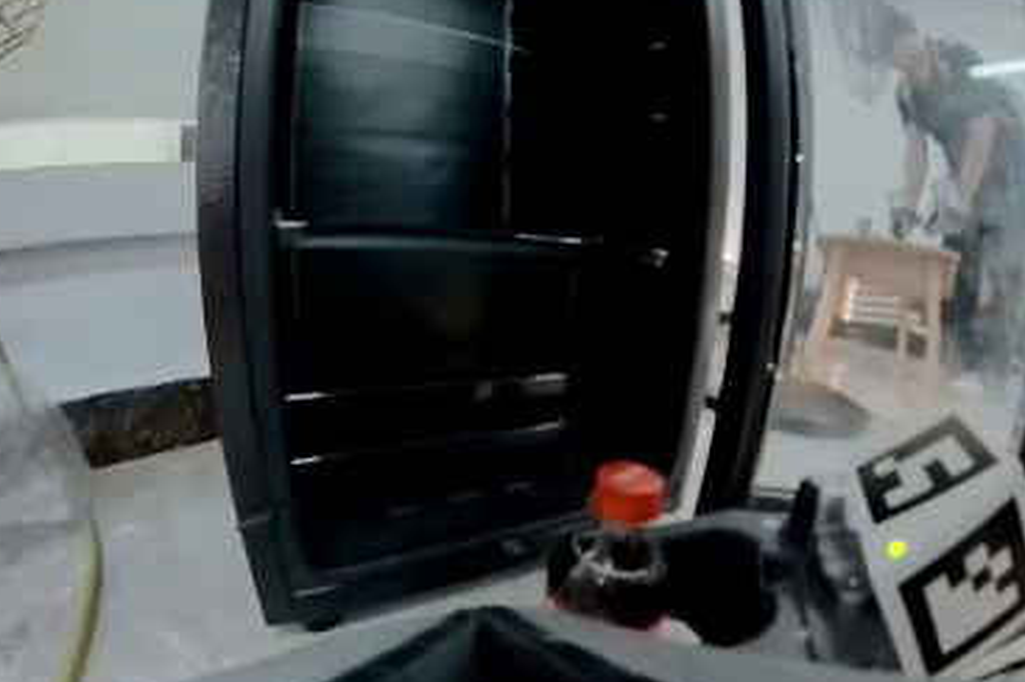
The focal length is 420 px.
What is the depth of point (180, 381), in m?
0.533
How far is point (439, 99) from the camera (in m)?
0.477
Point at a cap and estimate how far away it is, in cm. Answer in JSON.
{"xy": [629, 490], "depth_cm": 15.8}
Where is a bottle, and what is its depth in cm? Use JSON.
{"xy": [610, 579], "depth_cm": 16.1}
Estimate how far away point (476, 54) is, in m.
0.472
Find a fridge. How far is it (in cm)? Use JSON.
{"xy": [543, 141], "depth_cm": 47.0}
